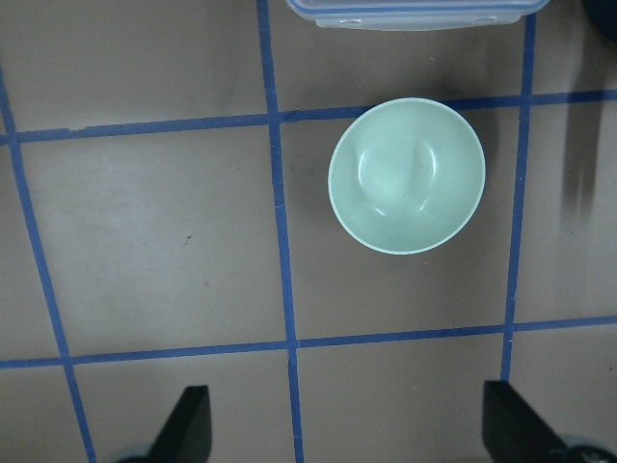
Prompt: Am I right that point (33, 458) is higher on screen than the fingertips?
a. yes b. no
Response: b

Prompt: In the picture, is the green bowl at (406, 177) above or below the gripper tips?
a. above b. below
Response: a

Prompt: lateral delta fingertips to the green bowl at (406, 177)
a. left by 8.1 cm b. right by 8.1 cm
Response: b

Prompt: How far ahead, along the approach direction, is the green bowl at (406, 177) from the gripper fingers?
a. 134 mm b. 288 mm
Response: b

